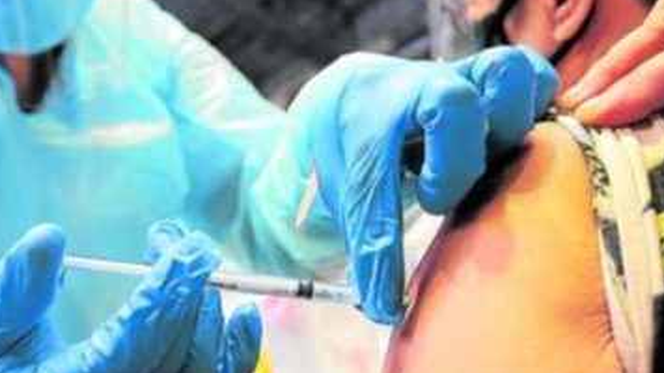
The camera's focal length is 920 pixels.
Give me the width of the blue latex glove near (x=383, y=131), please. Roughly is fine. -> 0.10 m
